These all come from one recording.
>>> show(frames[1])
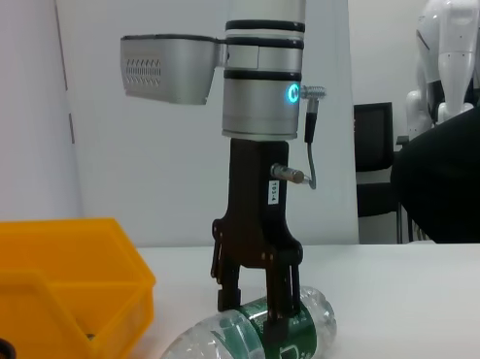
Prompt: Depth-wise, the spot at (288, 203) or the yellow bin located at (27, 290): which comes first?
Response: yellow bin located at (27, 290)

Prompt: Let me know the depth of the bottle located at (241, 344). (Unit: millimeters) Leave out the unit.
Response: 434

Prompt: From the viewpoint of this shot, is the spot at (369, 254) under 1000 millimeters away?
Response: Yes.

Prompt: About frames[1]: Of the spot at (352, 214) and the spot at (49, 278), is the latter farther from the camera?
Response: No.

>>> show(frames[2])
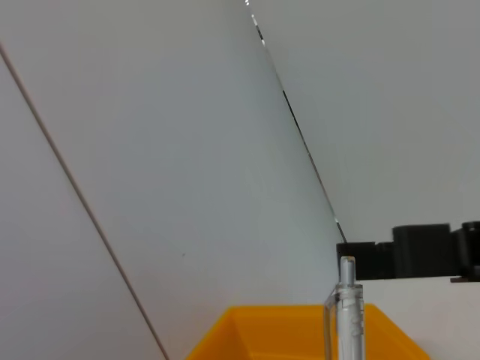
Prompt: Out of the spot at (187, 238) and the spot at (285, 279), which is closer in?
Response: spot at (187, 238)

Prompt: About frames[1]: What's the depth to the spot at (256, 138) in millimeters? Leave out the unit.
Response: 405

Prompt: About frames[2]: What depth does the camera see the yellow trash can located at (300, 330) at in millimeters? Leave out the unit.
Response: 477

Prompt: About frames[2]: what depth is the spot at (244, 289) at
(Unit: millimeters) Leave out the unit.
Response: 570

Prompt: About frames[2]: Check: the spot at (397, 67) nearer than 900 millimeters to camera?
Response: Yes.

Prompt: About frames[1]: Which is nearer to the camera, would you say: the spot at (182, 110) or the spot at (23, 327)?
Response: spot at (23, 327)

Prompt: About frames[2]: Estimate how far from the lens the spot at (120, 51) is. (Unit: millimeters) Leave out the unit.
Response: 491

